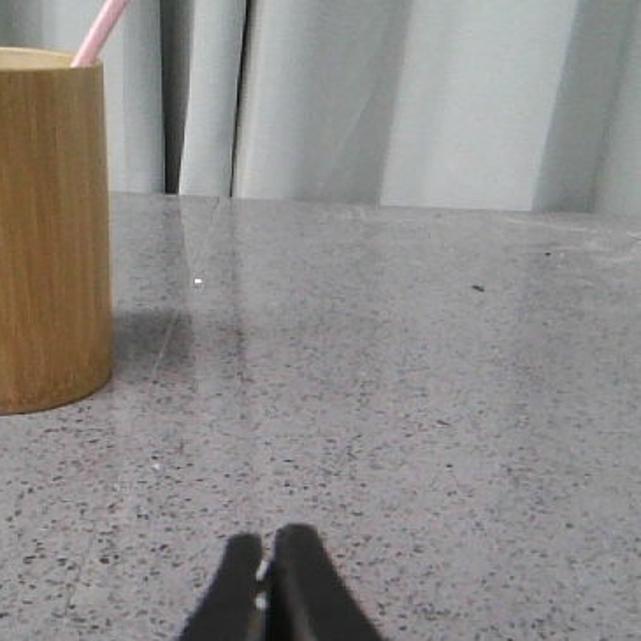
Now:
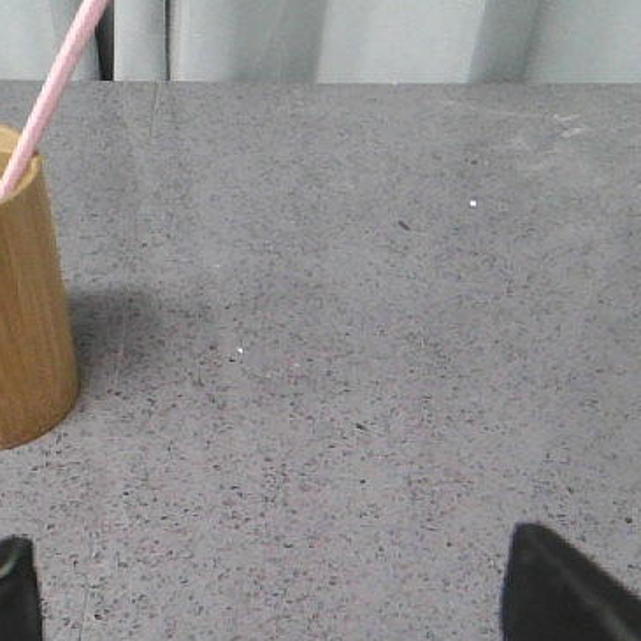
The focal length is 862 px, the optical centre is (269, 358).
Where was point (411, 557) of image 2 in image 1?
[520, 534]
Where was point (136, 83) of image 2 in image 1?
[198, 196]
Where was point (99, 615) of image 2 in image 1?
[106, 559]
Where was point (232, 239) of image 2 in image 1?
[291, 288]
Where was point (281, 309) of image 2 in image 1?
[345, 335]
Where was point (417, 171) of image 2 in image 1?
[487, 257]
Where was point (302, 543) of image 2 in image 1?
[375, 512]
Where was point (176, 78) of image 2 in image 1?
[238, 195]
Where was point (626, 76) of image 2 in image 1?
out of view
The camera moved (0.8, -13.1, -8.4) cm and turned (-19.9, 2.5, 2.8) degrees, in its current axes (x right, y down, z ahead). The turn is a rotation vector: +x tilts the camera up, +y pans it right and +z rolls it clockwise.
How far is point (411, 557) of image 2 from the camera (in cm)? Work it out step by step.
In image 1: (520, 534)
Lens distortion: small
Without the rotation = (520, 534) rotated by (19.9, -2.5, -2.8) degrees = (479, 220)
Disparity in y = 220 - 557 = -337 px
Pixels from centre = 220 - 358 = -138 px
Depth = (focal length * move down - pixels from centre * move ahead) / disparity = (862 * (-13.1) - (-138) * (-8.4)) / (-337) = (-11292.2 - 1159.2) / (-337) = -12451.4 / (-337) = 36.9 cm
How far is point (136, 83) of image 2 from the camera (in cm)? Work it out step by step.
In image 1: (198, 196)
Lens distortion: small
Without the rotation = (198, 196) rotated by (19.9, -2.5, -2.8) degrees = (130, -147)
Disparity in y = -147 - 83 = -230 px
Pixels from centre = -147 - 358 = -505 px
Depth = (focal length * move down - pixels from centre * move ahead) / disparity = (862 * (-13.1) - (-505) * (-8.4)) / (-230) = (-11292.2 - 4242) / (-230) = -15534.2 / (-230) = 67.5 cm
